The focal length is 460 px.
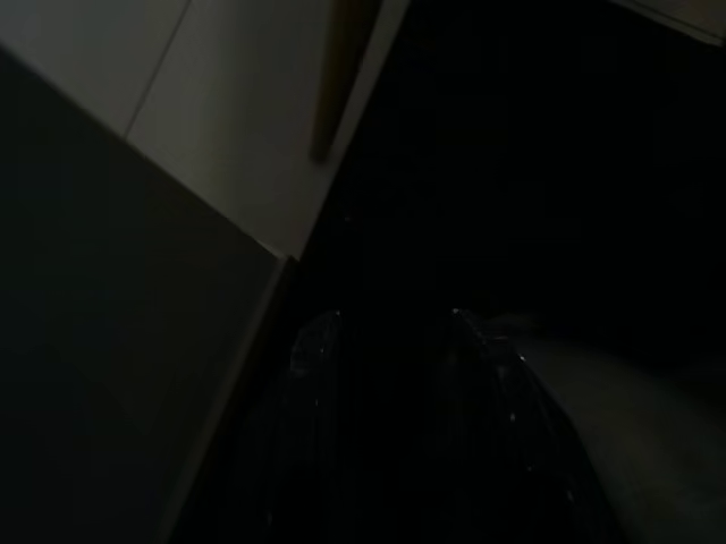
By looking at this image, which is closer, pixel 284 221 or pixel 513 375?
pixel 513 375

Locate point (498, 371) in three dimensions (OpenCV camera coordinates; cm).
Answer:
(2.3, 1.6, 7.7)

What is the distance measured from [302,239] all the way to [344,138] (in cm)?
16.2

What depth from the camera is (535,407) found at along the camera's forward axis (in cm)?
7.1

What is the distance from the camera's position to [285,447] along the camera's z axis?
0.065 meters

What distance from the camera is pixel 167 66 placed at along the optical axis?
666mm

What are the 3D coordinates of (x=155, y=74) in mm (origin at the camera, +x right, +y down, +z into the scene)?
(-311, -299, 665)

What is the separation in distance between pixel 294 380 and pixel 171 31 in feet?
2.460

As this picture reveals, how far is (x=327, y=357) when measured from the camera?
0.268 ft

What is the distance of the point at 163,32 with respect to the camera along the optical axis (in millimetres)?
661

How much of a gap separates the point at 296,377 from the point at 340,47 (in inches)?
17.21

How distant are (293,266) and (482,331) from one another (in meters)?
0.554

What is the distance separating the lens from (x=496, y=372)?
77mm

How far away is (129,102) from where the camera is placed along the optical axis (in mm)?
655

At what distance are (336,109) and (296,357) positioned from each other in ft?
1.772

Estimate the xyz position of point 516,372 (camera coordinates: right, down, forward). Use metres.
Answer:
(0.026, 0.017, 0.077)

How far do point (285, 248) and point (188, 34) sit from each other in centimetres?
35.7

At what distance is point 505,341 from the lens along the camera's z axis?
0.274 ft

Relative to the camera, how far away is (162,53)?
2.166ft
